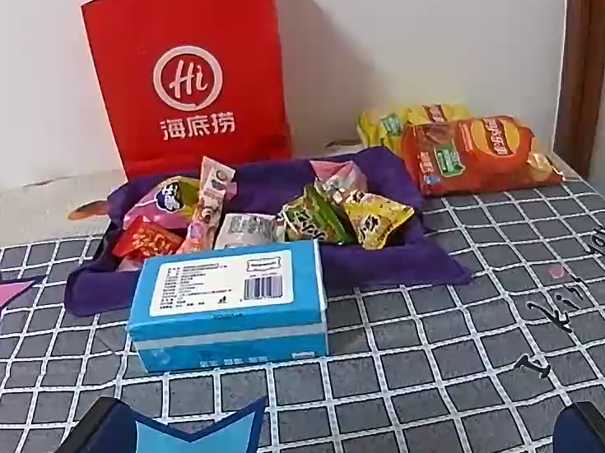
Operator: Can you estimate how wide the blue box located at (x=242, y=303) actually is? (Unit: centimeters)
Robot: About 9.7 centimetres
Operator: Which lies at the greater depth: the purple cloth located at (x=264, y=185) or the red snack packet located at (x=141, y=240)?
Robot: The purple cloth
